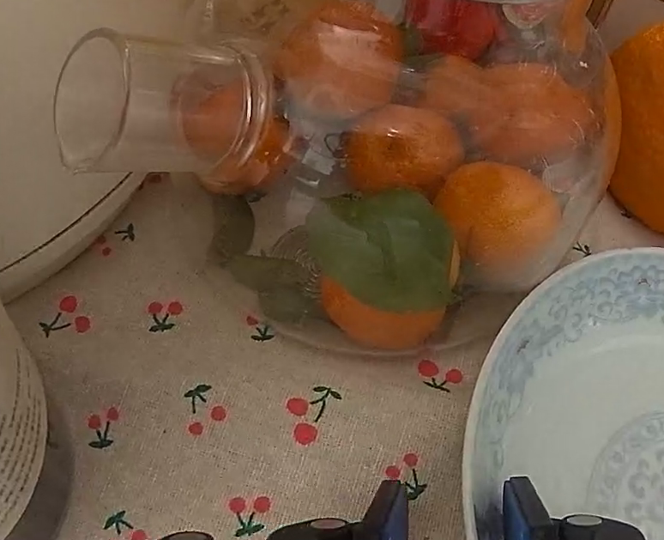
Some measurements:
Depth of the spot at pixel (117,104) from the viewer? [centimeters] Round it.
Its depth is about 11cm.

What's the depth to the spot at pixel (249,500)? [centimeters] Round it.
It's 16cm away.

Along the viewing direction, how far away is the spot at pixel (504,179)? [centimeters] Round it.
Somewhere near 17cm.

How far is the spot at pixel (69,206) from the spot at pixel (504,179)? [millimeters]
Roughly 122mm in a straight line.

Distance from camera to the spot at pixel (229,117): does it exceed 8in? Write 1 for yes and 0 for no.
0

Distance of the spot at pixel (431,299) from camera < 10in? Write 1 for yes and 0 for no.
1

